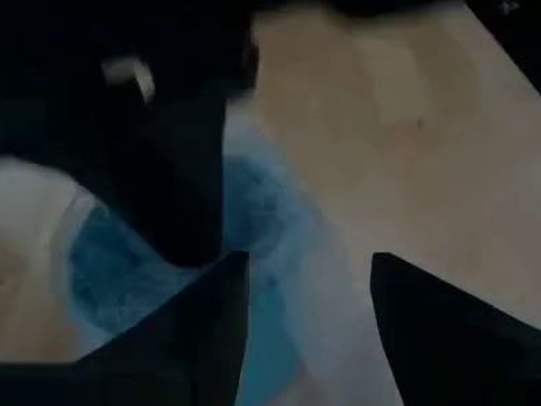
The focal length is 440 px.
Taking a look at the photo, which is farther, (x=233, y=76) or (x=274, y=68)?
(x=274, y=68)

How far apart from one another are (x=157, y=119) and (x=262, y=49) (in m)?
0.337

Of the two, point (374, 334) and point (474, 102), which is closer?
point (374, 334)

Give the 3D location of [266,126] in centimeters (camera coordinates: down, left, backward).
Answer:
(-6.2, 0.3, -35.3)

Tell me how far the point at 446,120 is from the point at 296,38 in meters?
0.182

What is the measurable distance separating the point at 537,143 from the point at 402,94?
105mm

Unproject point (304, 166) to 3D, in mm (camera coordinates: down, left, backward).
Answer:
(-26, -24, -316)

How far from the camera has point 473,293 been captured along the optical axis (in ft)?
0.775

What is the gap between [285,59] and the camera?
0.415 metres

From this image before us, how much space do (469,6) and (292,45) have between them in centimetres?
18.5

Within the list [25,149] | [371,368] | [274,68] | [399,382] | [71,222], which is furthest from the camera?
[274,68]

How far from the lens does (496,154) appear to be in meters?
0.300

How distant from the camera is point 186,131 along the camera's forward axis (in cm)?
12.4

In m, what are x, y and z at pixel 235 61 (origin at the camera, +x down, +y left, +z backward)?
(-0.035, 0.009, -0.108)

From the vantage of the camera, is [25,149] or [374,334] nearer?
[25,149]

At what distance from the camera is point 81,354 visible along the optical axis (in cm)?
24.3

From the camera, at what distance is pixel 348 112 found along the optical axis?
35.0cm

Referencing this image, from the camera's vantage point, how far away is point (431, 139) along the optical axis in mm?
317

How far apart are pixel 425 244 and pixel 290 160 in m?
0.113

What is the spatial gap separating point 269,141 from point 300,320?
0.497 ft

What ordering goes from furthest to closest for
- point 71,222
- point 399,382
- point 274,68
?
point 274,68 > point 71,222 > point 399,382

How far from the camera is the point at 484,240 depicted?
25.6 centimetres

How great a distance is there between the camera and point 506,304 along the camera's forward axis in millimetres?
230
